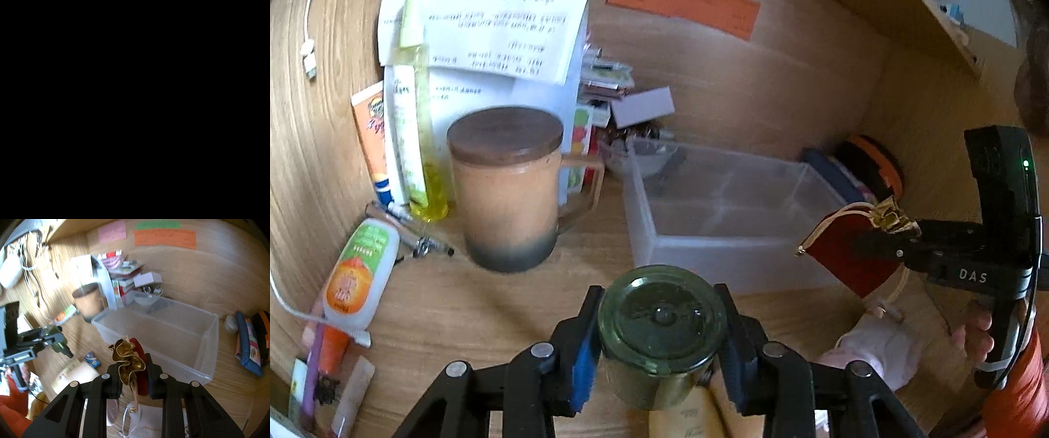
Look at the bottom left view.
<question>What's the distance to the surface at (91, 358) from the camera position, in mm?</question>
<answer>about 233 mm</answer>
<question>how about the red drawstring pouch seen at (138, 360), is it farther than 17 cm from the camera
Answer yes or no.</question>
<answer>no</answer>
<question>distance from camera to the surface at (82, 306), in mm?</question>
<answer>about 278 mm</answer>
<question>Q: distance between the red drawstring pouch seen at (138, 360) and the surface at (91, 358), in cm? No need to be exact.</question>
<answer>about 18 cm</answer>
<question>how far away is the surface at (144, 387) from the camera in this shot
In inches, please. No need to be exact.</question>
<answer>about 4 in</answer>
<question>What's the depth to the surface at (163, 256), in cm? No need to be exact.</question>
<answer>about 26 cm</answer>
